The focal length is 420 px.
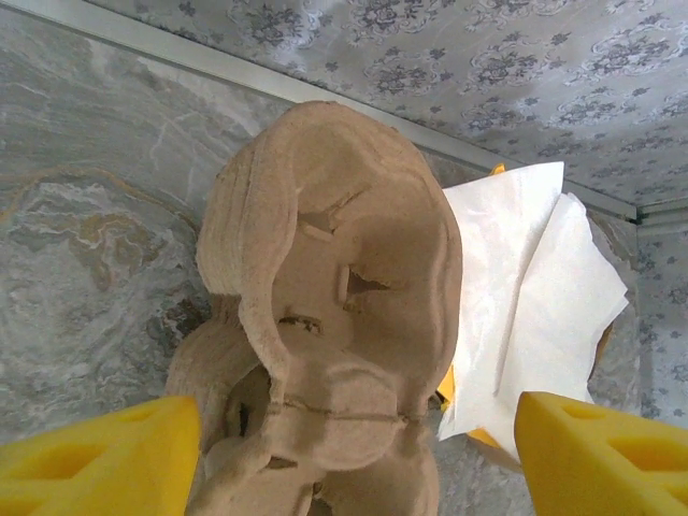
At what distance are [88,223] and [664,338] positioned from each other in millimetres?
785

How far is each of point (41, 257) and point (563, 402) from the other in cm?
28.5

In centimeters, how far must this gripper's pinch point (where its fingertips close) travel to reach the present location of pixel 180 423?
3.6

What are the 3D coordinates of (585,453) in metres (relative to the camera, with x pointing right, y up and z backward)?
(0.037, -0.031, -0.066)

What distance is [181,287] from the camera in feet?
0.953

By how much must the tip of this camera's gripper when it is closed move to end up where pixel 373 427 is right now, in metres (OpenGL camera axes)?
(0.007, -0.020, -0.046)

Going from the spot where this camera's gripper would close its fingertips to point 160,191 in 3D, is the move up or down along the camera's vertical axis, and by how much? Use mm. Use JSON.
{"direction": "up", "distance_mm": 81}

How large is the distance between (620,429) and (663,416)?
0.757 meters

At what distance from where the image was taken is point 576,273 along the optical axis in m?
0.427

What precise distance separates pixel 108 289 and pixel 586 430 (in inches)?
10.90

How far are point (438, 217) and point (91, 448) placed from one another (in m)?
0.161

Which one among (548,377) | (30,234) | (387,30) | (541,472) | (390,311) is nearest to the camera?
(541,472)

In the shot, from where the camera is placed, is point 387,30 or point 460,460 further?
point 460,460

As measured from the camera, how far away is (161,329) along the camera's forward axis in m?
0.282

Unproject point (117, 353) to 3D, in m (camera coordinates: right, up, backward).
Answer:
(-0.148, -0.060, -0.267)

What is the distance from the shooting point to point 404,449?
159 mm

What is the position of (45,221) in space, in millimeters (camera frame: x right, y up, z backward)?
(-184, 22, -253)

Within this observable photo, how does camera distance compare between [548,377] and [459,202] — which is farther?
[548,377]

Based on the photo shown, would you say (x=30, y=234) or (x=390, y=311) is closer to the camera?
(x=390, y=311)

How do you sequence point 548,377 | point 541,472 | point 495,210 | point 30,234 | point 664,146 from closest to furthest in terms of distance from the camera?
point 541,472, point 30,234, point 495,210, point 548,377, point 664,146

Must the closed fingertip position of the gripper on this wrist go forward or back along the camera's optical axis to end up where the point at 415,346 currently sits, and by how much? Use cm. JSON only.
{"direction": "forward", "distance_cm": 8.4}

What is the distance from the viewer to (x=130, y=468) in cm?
6.7

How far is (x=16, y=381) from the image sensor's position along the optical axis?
240 mm

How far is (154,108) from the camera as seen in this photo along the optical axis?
29.1 cm

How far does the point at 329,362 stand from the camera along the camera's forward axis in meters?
0.137

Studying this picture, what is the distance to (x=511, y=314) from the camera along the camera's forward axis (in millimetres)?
400

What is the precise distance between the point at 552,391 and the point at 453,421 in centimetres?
12.2
